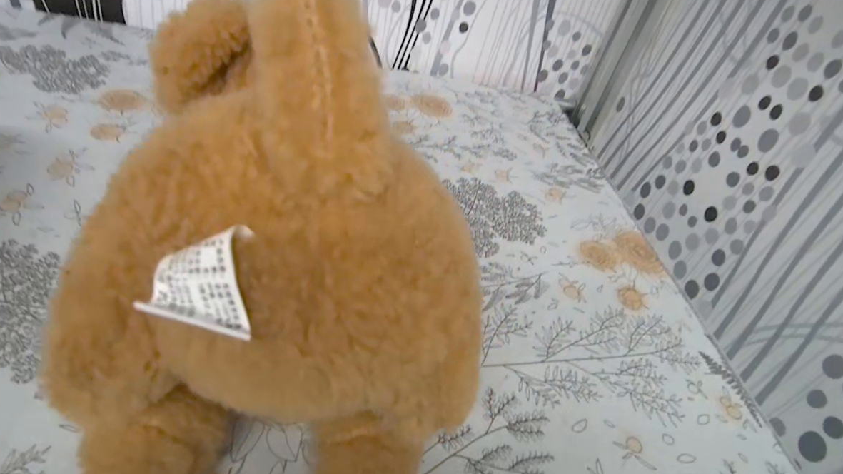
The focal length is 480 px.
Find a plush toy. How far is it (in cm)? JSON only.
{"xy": [275, 263], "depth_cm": 11.7}
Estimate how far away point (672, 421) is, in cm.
26.7
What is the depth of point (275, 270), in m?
0.117
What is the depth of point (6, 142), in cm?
30.1
